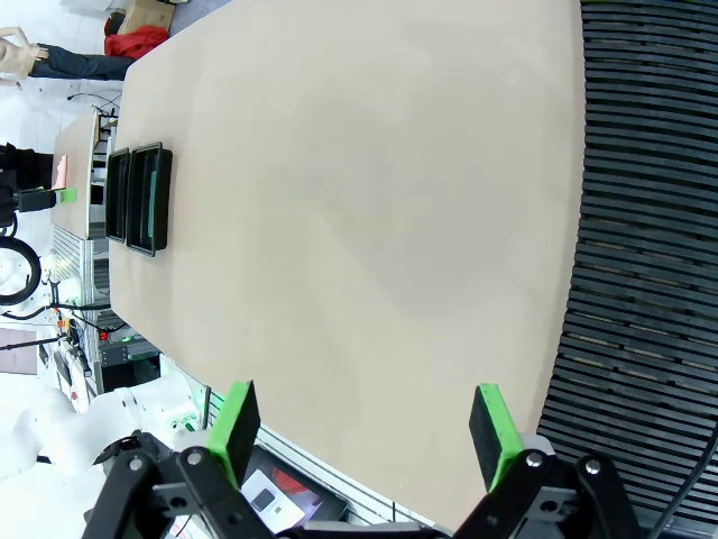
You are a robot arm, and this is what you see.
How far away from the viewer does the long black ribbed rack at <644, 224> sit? Maybe 0.208m.
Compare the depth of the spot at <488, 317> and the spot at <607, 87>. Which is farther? Farther: the spot at <488, 317>
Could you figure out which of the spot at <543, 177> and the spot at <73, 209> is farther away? My answer is the spot at <73, 209>.
